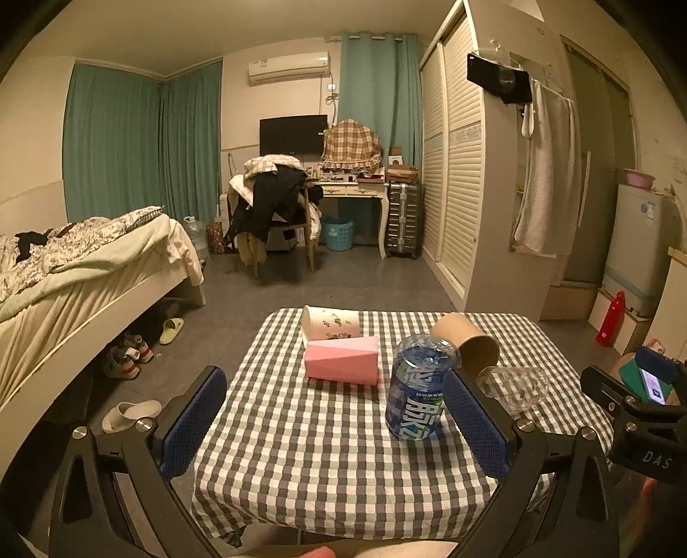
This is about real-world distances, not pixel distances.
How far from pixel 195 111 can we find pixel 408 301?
330.8 centimetres

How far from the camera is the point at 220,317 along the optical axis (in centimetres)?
150.7

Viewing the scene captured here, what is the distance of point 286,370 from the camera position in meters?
0.373

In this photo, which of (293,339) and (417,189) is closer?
(293,339)

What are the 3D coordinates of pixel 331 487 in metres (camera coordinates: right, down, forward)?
(-0.003, 0.190, 0.209)

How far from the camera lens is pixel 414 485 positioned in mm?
207

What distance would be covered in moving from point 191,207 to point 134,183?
88.1cm

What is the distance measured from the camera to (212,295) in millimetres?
1778

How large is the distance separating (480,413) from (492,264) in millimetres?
1439

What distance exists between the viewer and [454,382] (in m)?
0.098

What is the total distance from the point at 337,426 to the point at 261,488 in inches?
4.64

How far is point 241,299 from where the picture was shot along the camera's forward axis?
1.721 m

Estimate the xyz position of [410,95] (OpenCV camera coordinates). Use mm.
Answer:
(787, -2061, 2083)

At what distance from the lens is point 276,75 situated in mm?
2069

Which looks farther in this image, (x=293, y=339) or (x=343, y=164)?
(x=343, y=164)

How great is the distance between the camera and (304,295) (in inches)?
70.24

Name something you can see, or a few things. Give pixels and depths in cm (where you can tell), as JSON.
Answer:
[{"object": "clear glass cup", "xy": [515, 386]}, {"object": "white printed paper cup", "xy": [329, 324], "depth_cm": 39.7}, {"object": "pink cup", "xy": [342, 359], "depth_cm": 33.1}, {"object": "bed", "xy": [73, 275]}, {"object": "brown paper cup", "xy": [468, 341]}, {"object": "wardrobe", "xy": [468, 193], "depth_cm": 140.3}]

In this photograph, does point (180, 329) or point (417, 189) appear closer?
point (180, 329)
